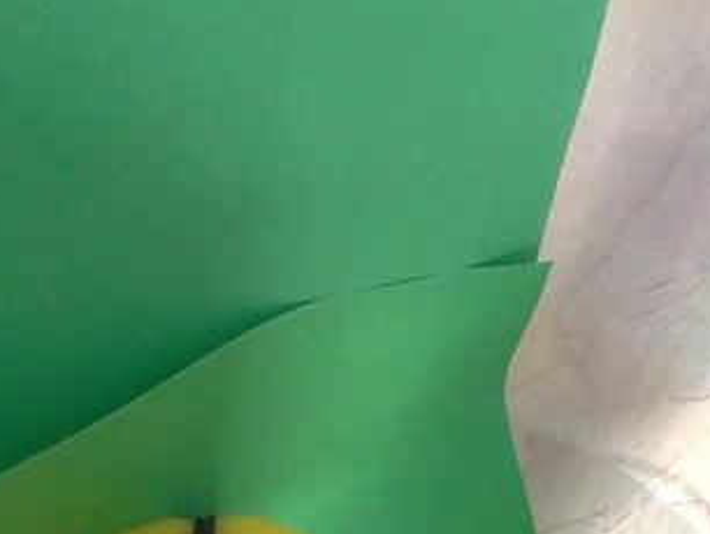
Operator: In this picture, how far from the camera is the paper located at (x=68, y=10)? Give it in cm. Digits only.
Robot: 6.0
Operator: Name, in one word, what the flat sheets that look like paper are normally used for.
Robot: Crafting
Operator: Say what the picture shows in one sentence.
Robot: The picture shows a close-up of green, paper-like sheets overlapping on a pale, veined surface, with a bit of something yellow and black at the bottom.
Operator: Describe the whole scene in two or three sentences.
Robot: Two overlapping green sheets, which look like paper, fill most of the view, with the lower one's edge curving slightly away from the upper one. To the right is a pale, pinkish-white surface with thin dark vein-like lines. A yellow, curved object with a black part in its middle peeks in at the bottom edge.
